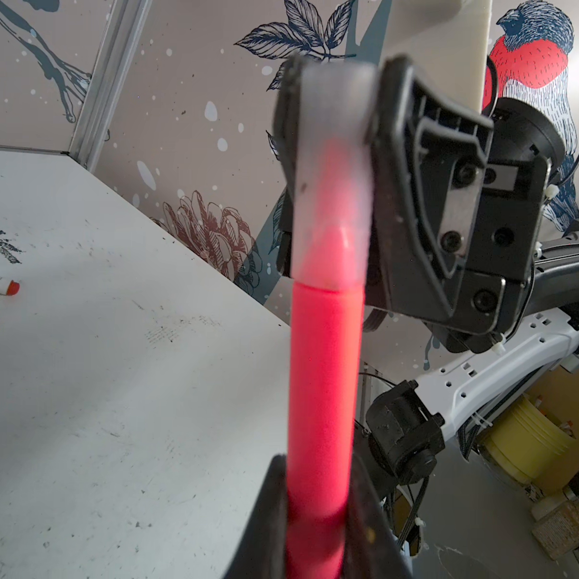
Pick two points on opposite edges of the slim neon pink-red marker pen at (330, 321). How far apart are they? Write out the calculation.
True size ~ 1.4 cm
Opposite edges: (293, 320), (361, 322)
Size in pixels = sqrt((361 - 293)**2 + (322 - 320)**2) = 68 px
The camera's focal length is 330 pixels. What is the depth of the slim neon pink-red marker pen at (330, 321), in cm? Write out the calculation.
Depth = focal length * true size / size in pixels = 330 * 1.4 / 68 = 6.8 cm
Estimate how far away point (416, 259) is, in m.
0.085
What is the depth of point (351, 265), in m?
0.062
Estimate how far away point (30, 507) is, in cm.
24.0
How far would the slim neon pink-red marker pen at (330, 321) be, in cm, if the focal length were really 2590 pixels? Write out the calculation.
Depth = focal length * true size / size in pixels = 2590 * 1.4 / 68 = 53.3 cm
